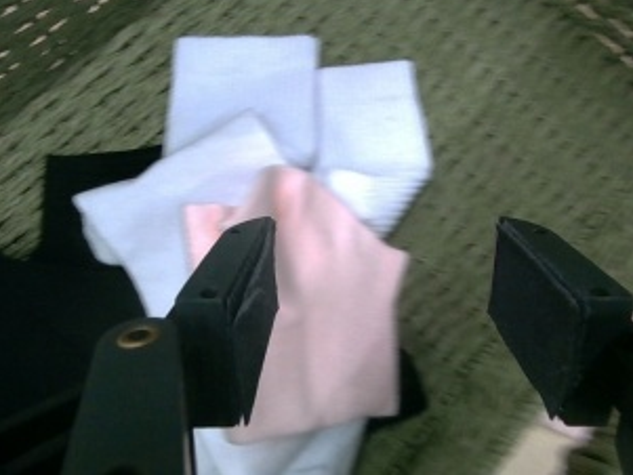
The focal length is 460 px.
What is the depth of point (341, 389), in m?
0.158
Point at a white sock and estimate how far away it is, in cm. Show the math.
Position in the image: (240, 74)
Edges: (170, 96), (311, 102)
Size in the image = √((311 - 170)² + (102 - 96)²) = 141 px
Physical size ≈ 6.7 cm
Distance from the camera = focal length · physical size / size in the image = 460 · 6.7 / 141 = 21.9 cm
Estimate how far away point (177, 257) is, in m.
0.185
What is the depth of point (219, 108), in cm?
21.3
